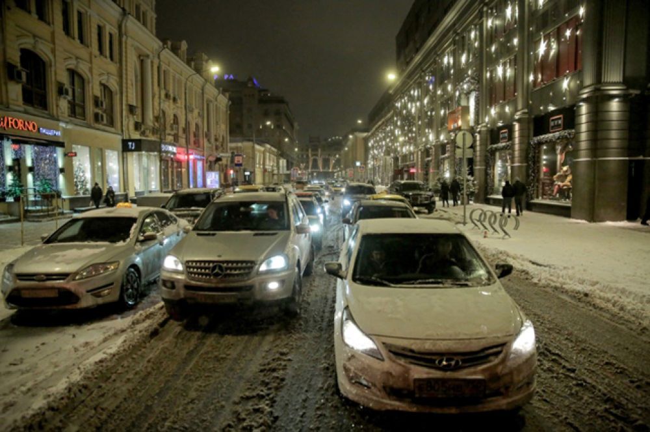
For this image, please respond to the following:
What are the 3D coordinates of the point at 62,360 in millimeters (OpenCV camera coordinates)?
(-2986, 1639, 5223)

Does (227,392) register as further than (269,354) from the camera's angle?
No

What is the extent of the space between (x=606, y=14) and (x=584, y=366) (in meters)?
18.5

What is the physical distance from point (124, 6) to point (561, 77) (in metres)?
30.3

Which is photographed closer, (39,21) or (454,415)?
(454,415)

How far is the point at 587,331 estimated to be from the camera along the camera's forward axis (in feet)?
20.3

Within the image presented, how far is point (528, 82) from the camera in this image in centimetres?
2573

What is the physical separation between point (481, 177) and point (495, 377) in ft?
104

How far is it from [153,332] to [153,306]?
1.50 m

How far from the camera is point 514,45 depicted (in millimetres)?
27656

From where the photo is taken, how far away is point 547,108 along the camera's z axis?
923 inches

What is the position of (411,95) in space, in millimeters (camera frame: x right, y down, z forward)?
(11776, -16275, 62250)

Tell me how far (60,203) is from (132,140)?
9.22 metres

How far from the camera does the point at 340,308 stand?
4.43 metres

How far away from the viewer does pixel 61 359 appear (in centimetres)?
524

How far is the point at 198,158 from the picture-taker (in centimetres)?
5212

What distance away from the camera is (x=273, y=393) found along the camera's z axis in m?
4.36

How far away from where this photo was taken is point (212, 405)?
13.6 feet

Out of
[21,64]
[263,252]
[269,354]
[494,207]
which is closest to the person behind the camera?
[269,354]

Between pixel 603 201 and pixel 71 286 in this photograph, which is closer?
pixel 71 286

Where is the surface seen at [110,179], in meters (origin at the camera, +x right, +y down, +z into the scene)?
(-14.53, -2.44, 31.02)

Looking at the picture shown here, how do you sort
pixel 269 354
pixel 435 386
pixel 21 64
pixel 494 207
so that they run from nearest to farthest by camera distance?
1. pixel 435 386
2. pixel 269 354
3. pixel 21 64
4. pixel 494 207

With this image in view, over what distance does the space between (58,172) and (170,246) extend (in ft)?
63.9
